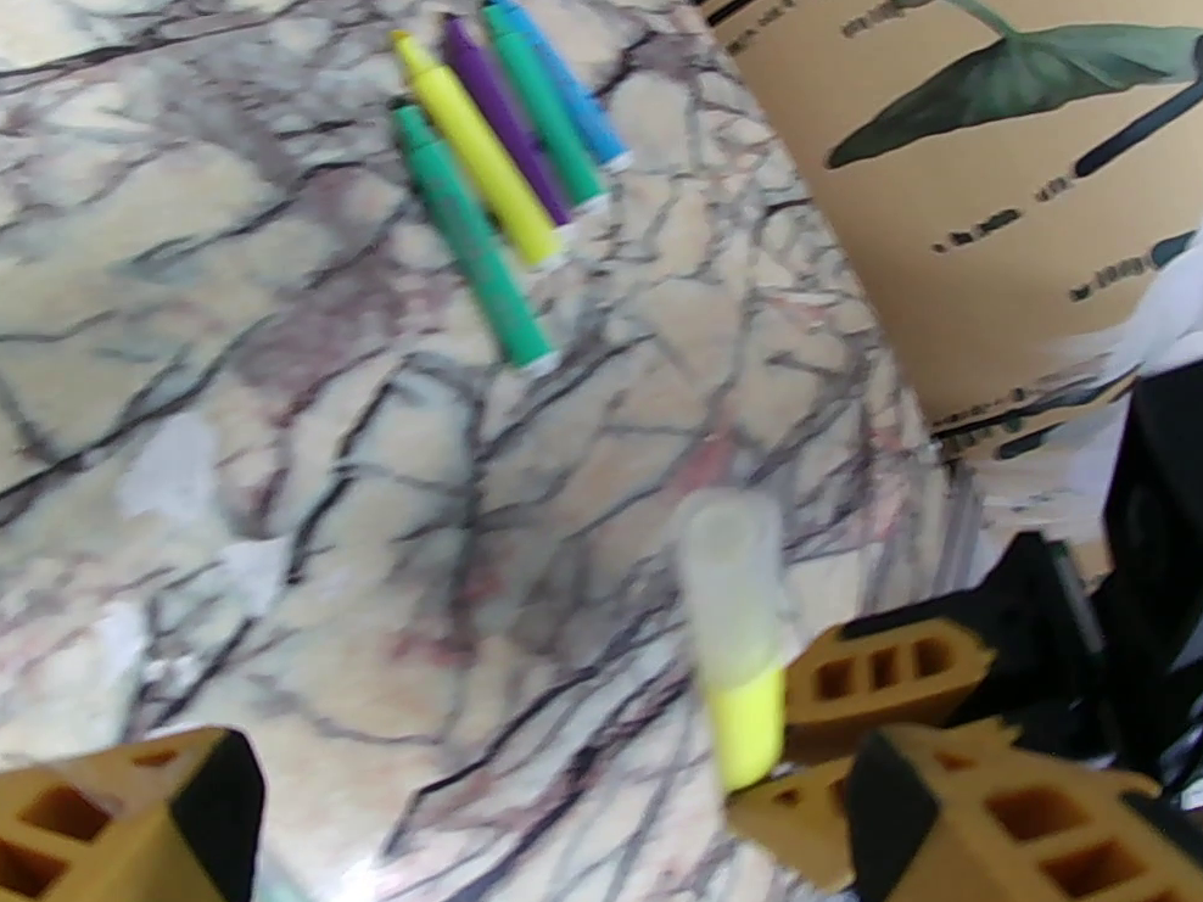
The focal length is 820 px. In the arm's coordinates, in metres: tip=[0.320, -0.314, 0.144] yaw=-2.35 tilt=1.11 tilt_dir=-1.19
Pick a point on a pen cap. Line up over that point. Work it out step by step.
Pen cap: at (729, 533)
Spot straight below the gripper: (191, 739)
Offset right in the picture ≈ 0.030 m
Offset up in the picture ≈ 0.031 m
Picture right, in the arm's axes = (cos(yaw), sin(yaw)) = (cos(-2.35), sin(-2.35)) = (-0.703, -0.711)
Picture up, in the arm's axes = (-sin(yaw), cos(yaw)) = (0.711, -0.703)
Move = offset right × picture right + offset up × picture up = 0.030 × (-0.703, -0.711) + 0.031 × (0.711, -0.703) = (0.001, -0.043) m
New position = tip + move = (0.320, -0.314) + (0.001, -0.043) = (0.321, -0.357) m
Length of the move = √(0.001² + (-0.043)²) = 0.043 m
Lined up before moving (within 0.02 m)? 0.043 ≥ 0.02, so no
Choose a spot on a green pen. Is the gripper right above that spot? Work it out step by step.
Green pen: at (529, 79)
Spot straight below the gripper: (191, 739)
Offset right in the picture ≈ 0.099 m
Offset up in the picture ≈ 0.290 m
Picture right, in the arm's axes = (cos(yaw), sin(yaw)) = (cos(-2.35), sin(-2.35)) = (-0.703, -0.711)
Picture up, in the arm's axes = (-sin(yaw), cos(yaw)) = (0.711, -0.703)
Move = offset right × picture right + offset up × picture up = 0.099 × (-0.703, -0.711) + 0.290 × (0.711, -0.703) = (0.137, -0.274) m
New position = tip + move = (0.320, -0.314) + (0.137, -0.274) = (0.457, -0.588) m
Length of the move = √(0.137² + (-0.274)²) = 0.306 m
Lined up (within 0.02 m)? 0.306 ≥ 0.02, so no
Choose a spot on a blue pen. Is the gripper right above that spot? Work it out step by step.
Blue pen: at (594, 127)
Spot straight below the gripper: (191, 739)
Offset right in the picture ≈ 0.140 m
Offset up in the picture ≈ 0.284 m
Picture right, in the arm's axes = (cos(yaw), sin(yaw)) = (cos(-2.35), sin(-2.35)) = (-0.703, -0.711)
Picture up, in the arm's axes = (-sin(yaw), cos(yaw)) = (0.711, -0.703)
Move = offset right × picture right + offset up × picture up = 0.140 × (-0.703, -0.711) + 0.284 × (0.711, -0.703) = (0.104, -0.299) m
New position = tip + move = (0.320, -0.314) + (0.104, -0.299) = (0.424, -0.613) m
Length of the move = √(0.104² + (-0.299)²) = 0.317 m
Lined up (within 0.02 m)? 0.317 ≥ 0.02, so no
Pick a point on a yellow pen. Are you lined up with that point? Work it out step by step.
Yellow pen: at (431, 83)
Spot straight below the gripper: (191, 739)
Offset right in the picture ≈ 0.049 m
Offset up in the picture ≈ 0.254 m
Picture right, in the arm's axes = (cos(yaw), sin(yaw)) = (cos(-2.35), sin(-2.35)) = (-0.703, -0.711)
Picture up, in the arm's axes = (-sin(yaw), cos(yaw)) = (0.711, -0.703)
Move = offset right × picture right + offset up × picture up = 0.049 × (-0.703, -0.711) + 0.254 × (0.711, -0.703) = (0.146, -0.213) m
New position = tip + move = (0.320, -0.314) + (0.146, -0.213) = (0.466, -0.527) m
Length of the move = √(0.146² + (-0.213)²) = 0.258 m
Lined up (within 0.02 m)? 0.258 ≥ 0.02, so no
